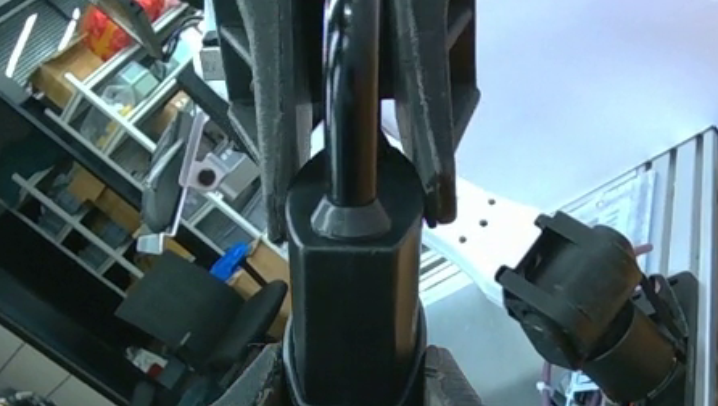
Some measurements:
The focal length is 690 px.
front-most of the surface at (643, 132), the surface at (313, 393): the surface at (313, 393)
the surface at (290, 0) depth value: 14.6cm
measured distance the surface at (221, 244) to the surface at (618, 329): 424.7cm
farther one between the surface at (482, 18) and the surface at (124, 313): the surface at (124, 313)
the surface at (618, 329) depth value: 46.3cm
